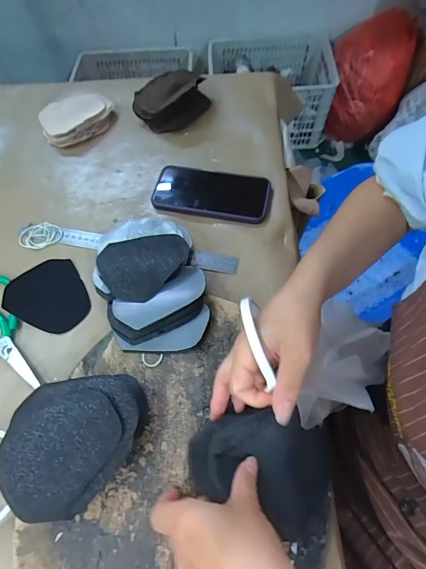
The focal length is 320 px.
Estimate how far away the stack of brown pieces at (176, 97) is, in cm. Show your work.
Edge pixels: (146, 124), (204, 78)
Real size ≈ 12.9 cm
Size in the image = sqrt((204 - 146)^2 + (124 - 78)^2) = 74 px
Distance from the camera = focal length * real size / size in the image = 320 * 12.9 / 74 = 55.8 cm
